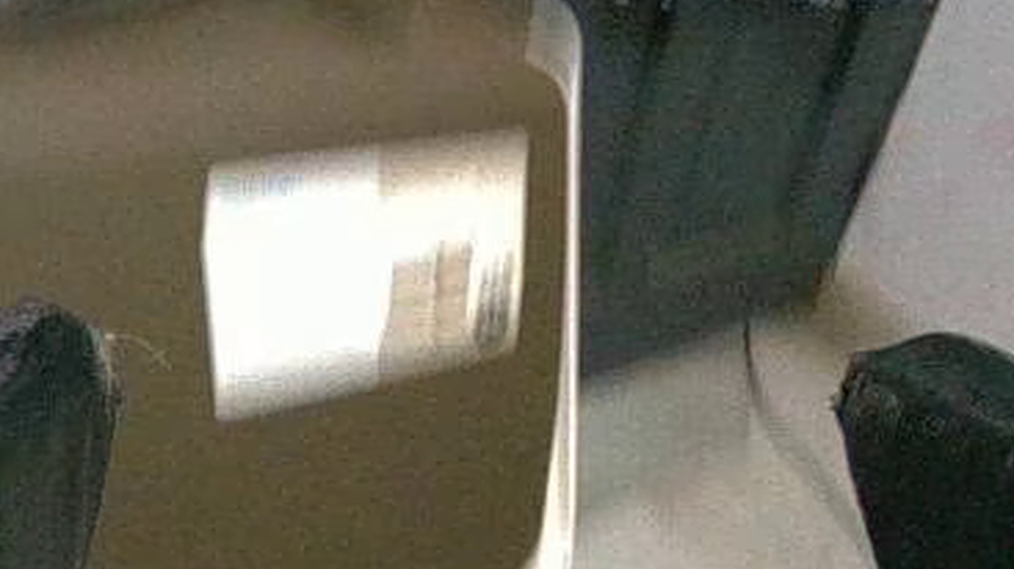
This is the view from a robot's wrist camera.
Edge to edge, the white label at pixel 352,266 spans 0.07 meters.
